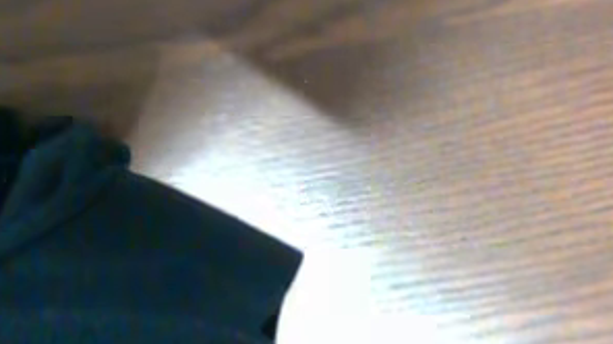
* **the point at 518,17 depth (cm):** 28.3
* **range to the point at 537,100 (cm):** 28.9
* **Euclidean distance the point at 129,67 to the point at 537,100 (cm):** 17.8
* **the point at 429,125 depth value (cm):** 29.6
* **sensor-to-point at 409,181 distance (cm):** 30.2
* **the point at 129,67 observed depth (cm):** 30.3
